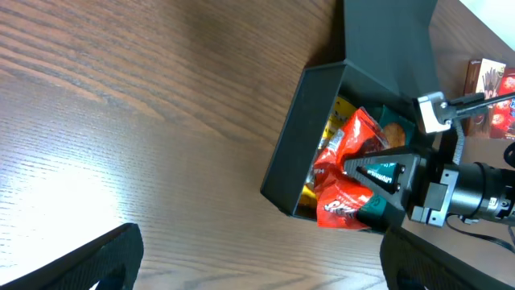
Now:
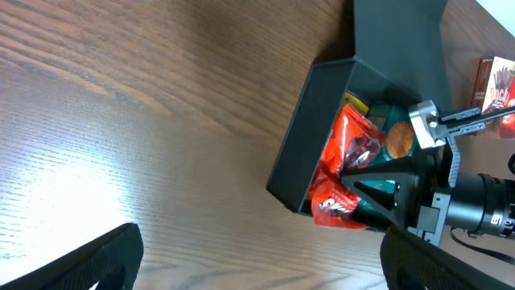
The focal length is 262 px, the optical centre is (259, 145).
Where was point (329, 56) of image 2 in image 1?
[320, 60]
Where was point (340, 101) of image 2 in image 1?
[332, 104]
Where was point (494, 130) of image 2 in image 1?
[484, 131]
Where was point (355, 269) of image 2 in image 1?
[350, 271]
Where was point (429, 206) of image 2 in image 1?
moved
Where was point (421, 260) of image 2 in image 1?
on the gripper
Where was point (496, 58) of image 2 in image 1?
[484, 60]
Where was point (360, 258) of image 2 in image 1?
[356, 259]
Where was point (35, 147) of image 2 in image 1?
[26, 155]
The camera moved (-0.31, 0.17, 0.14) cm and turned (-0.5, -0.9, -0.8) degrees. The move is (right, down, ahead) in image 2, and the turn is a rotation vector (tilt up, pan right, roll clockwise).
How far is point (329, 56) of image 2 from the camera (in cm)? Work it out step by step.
Same point in image 1: (320, 60)
Lens distortion: small
Corrected for the turn = (320, 60) rotated by (0.5, 0.9, 0.8) degrees = (326, 58)
Parallax in x = 326 - 329 = -3 px, too small to triangulate
Depth ≈ 36.3 cm
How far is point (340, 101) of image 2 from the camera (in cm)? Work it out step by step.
Same point in image 1: (332, 104)
Lens distortion: small
Corrected for the turn = (332, 104) rotated by (0.5, 0.9, 0.8) degrees = (337, 103)
Parallax in x = 337 - 340 = -3 px, too small to triangulate
Depth ≈ 28.7 cm
